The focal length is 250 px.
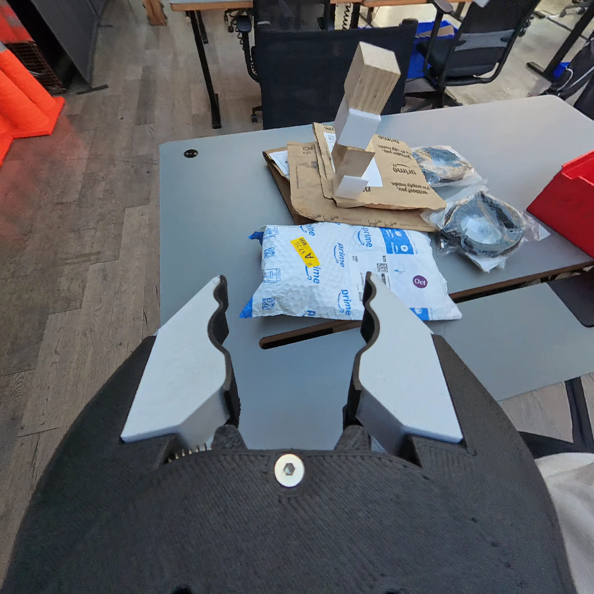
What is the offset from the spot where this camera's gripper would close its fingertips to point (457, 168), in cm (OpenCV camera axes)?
(37.8, -29.0, 43.5)

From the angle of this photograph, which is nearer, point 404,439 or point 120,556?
point 120,556

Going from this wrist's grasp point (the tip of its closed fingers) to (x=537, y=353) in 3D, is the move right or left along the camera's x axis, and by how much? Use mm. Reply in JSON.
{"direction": "right", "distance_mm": 385}

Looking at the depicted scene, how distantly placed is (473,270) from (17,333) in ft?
6.530

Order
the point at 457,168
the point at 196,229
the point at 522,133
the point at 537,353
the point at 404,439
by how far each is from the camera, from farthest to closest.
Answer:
the point at 522,133
the point at 457,168
the point at 196,229
the point at 537,353
the point at 404,439

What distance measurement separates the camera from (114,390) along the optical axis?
7.1 cm

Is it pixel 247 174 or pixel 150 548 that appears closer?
pixel 150 548

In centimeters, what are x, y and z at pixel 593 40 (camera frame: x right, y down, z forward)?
(133.1, -115.0, 112.0)

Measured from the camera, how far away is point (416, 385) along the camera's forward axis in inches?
2.80

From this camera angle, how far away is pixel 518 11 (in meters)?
1.575

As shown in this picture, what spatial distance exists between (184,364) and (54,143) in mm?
3120

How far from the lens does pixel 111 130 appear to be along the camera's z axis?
85.57 inches

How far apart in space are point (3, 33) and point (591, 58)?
3.993m

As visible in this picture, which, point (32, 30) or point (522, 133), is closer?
point (522, 133)

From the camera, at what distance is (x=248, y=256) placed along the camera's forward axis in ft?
1.571

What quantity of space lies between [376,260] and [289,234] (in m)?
0.159

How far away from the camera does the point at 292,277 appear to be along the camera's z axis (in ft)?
1.189

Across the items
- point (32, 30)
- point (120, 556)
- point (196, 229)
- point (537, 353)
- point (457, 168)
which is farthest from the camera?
point (32, 30)

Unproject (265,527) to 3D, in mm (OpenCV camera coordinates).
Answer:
(-5, 40, 43)

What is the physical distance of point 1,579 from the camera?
875mm

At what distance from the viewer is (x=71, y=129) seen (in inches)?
85.68

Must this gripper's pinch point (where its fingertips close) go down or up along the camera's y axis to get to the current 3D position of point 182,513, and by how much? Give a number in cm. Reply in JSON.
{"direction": "down", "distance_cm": 5.3}

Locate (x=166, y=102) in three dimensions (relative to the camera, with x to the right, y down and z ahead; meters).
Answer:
(-1.261, -1.880, 2.409)

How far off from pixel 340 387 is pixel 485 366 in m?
0.232

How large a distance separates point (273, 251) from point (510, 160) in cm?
69.3

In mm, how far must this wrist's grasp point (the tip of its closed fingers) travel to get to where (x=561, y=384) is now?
1719

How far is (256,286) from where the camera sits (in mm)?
449
